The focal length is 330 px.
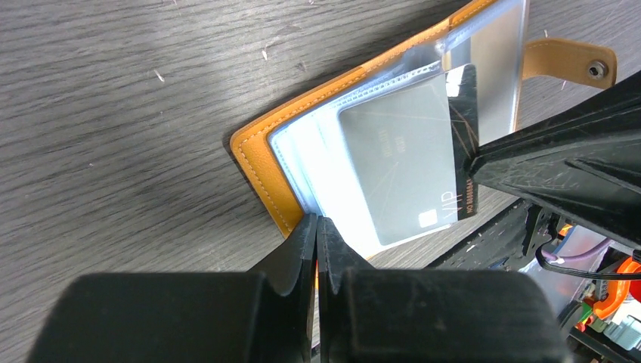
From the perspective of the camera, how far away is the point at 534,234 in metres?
0.329

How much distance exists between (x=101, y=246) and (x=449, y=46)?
0.480ft

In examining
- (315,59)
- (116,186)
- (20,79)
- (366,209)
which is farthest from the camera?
(366,209)

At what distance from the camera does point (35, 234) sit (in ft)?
0.312

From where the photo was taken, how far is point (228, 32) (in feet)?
0.336

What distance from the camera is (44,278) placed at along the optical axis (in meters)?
0.101

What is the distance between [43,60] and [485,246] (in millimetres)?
315

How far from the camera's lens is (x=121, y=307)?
0.031m

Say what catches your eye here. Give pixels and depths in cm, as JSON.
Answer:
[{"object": "orange cover", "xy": [261, 162], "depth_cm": 12.3}, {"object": "grey credit card", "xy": [401, 166], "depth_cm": 14.2}]

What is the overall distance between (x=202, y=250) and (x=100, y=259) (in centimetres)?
3.4

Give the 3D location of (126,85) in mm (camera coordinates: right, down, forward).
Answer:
(-56, -28, 93)

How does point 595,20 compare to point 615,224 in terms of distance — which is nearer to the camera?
point 615,224

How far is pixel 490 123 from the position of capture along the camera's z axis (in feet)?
0.532

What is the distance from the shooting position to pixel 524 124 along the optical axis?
241 mm

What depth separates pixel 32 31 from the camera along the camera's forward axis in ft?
0.256

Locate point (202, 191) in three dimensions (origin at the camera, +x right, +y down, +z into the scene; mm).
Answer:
(-43, 3, 119)

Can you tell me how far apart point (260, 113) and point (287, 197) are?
0.036 meters
